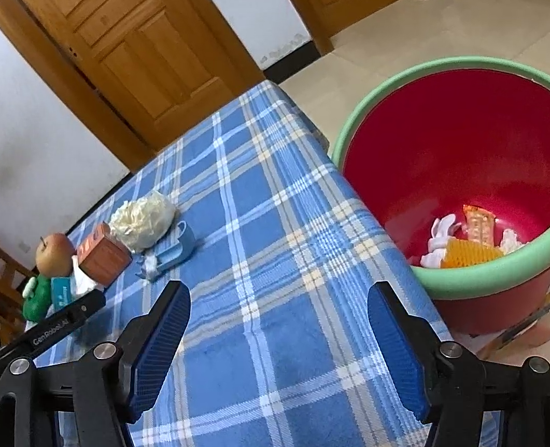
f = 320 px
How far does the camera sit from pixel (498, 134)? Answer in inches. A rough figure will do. 11 in, roughly.
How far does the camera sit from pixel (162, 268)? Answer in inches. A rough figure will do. 11 in, roughly.
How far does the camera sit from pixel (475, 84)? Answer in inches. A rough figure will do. 10 in, roughly.
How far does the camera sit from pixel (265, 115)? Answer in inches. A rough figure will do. 14 in, roughly.
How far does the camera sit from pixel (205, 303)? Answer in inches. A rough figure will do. 9 in, roughly.
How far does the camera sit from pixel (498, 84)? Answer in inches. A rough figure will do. 9 in, roughly.
